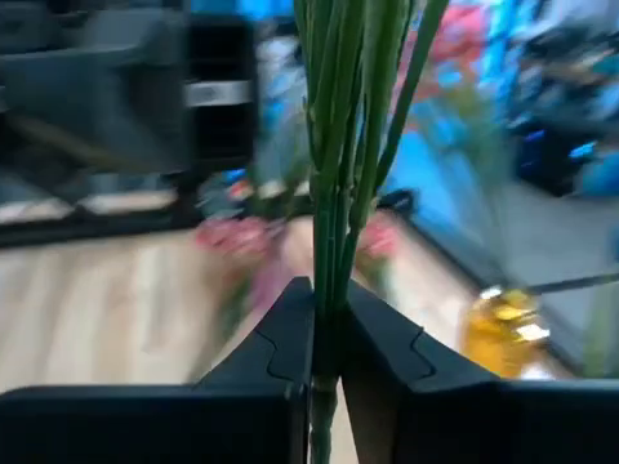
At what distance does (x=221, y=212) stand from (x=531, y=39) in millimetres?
3716

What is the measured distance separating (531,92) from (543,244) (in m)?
1.694

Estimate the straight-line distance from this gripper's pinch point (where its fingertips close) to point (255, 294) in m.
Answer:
0.422

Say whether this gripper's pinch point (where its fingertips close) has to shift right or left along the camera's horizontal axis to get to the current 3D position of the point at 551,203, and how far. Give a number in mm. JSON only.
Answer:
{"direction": "right", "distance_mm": 1665}

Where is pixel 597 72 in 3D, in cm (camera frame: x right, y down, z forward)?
(205.4, -113.7, 302.8)

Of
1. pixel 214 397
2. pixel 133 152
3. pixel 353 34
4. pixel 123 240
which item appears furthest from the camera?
pixel 123 240

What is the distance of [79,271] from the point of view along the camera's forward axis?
593 millimetres

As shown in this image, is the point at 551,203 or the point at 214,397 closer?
the point at 214,397

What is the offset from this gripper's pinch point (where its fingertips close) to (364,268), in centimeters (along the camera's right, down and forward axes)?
(7.3, 3.5, 50.0)

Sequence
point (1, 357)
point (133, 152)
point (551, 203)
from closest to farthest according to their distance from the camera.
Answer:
point (133, 152) → point (1, 357) → point (551, 203)

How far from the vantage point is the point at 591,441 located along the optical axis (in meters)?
0.037

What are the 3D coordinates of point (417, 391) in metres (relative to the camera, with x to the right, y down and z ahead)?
(0.014, 0.021, 0.057)

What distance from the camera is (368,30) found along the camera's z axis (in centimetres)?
8.6

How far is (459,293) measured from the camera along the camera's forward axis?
572 mm

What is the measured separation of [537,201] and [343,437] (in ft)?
9.983

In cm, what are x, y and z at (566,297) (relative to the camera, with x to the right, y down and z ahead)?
(118.9, 30.0, 197.4)

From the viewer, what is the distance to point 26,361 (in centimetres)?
43.8

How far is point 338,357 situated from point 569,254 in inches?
104.22

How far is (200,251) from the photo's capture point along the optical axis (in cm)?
65.0

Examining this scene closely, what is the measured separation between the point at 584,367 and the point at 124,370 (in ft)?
1.577

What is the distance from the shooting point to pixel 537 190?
3.162 meters

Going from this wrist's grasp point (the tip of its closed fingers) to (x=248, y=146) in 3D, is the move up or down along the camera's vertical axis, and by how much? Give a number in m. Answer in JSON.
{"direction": "up", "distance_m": 0.054}

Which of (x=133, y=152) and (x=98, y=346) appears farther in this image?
(x=98, y=346)

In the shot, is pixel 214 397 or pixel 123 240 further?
pixel 123 240

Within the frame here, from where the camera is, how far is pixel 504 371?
410mm

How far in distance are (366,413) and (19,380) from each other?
1.546 ft

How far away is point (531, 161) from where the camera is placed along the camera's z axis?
3.205 m
